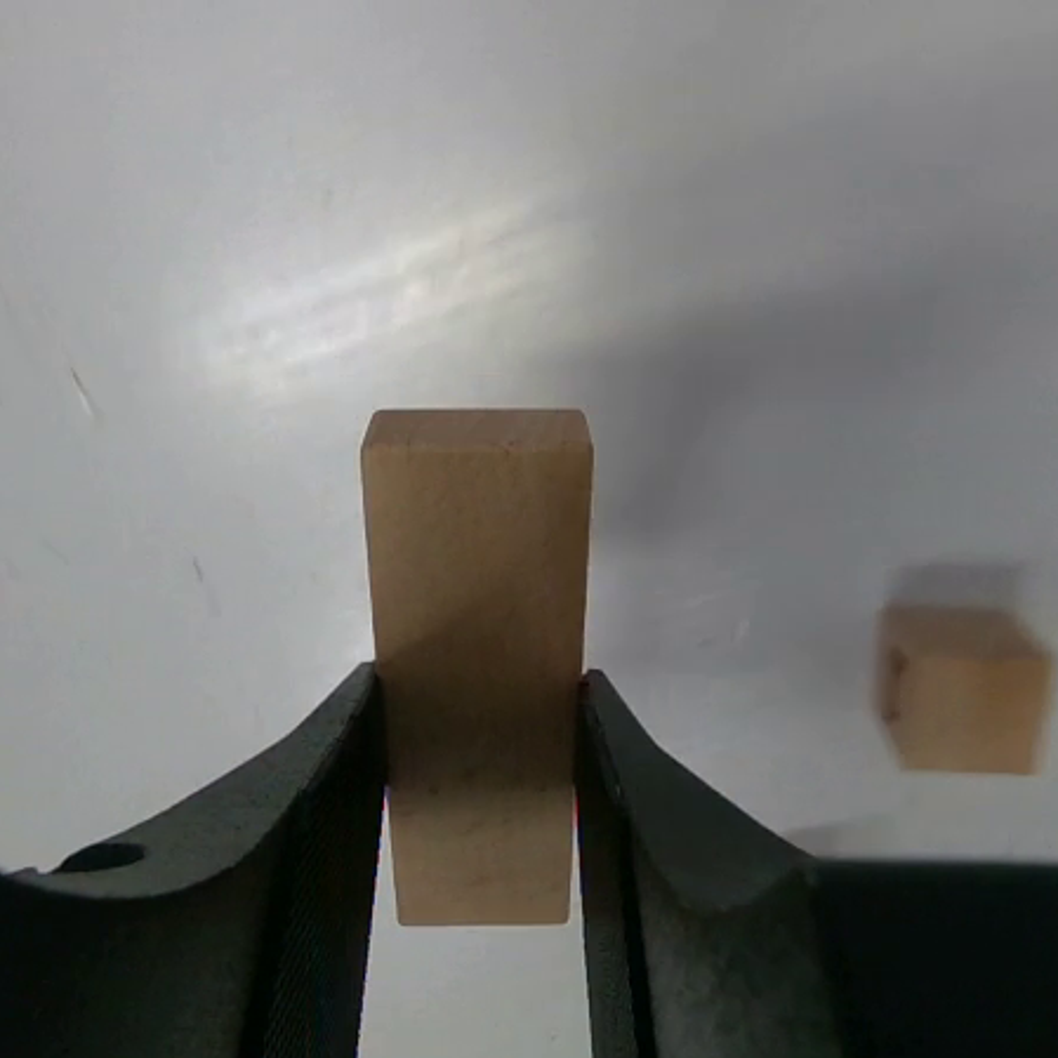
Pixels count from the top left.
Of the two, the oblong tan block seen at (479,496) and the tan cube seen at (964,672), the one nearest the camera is the oblong tan block.
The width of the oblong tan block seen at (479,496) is 2.9 cm.
